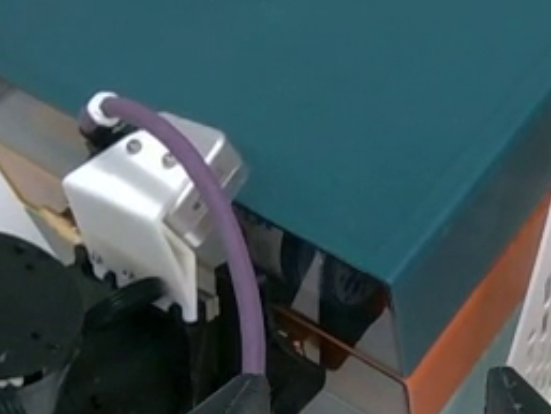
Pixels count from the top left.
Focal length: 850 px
The distance from the camera to pixel (361, 194) is 14.1 in.
A straight line from pixel (320, 185) to pixel (226, 335) would be 2.9 in long.
The range from the camera to pixel (365, 370) is 15.9 in.
Measured from the camera, pixel (496, 110) is 14.8 in away.
The distance between the lens and pixel (221, 316) is 13.9 in.
